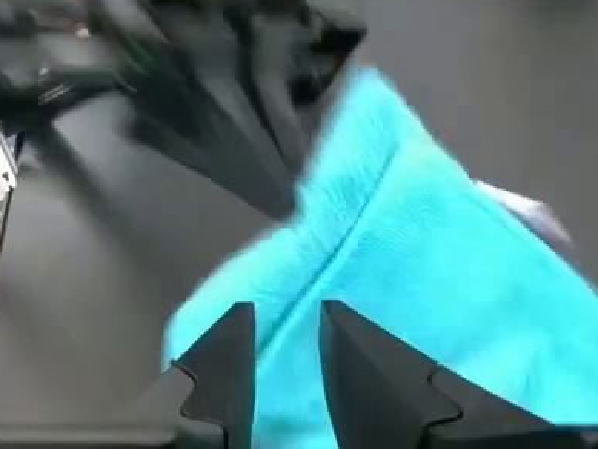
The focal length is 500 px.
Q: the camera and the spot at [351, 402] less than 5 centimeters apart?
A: no
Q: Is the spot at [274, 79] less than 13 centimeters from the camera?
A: no
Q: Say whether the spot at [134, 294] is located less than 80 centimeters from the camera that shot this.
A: yes
